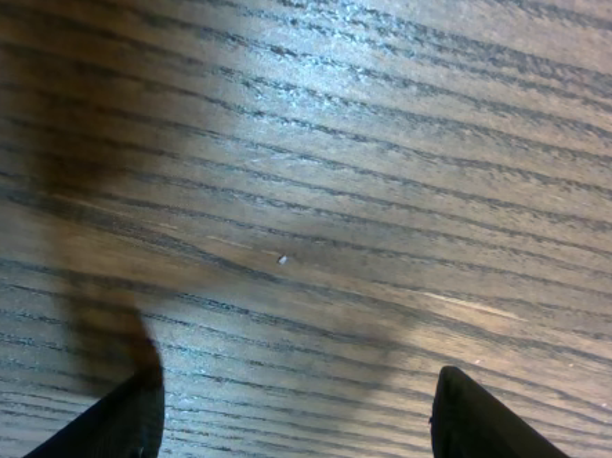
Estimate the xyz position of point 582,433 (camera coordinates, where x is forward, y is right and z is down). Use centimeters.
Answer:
(14.4, 8.8, 6.5)

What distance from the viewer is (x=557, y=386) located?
132 millimetres

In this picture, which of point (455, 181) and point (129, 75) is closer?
point (129, 75)

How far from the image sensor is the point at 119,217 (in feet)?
0.267

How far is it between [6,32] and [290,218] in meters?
0.057

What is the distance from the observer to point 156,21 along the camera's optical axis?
73mm

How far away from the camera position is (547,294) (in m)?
0.118

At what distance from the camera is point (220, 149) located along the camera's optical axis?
0.271ft

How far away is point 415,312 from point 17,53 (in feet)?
0.311

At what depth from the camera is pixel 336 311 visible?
102 millimetres

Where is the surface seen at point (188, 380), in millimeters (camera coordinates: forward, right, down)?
(98, -26, 33)

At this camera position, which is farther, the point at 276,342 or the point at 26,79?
the point at 276,342

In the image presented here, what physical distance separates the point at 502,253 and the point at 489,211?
1.2 cm

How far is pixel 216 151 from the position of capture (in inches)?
3.24

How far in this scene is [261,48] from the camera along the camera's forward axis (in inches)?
3.09

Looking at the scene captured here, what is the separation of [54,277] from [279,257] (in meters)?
0.043

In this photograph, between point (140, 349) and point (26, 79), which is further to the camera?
point (140, 349)

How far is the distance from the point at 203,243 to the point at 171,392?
36mm

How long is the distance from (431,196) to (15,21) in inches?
3.24

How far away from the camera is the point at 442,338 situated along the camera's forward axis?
114mm

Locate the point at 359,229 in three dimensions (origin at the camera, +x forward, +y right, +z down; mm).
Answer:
(96, 11, 0)
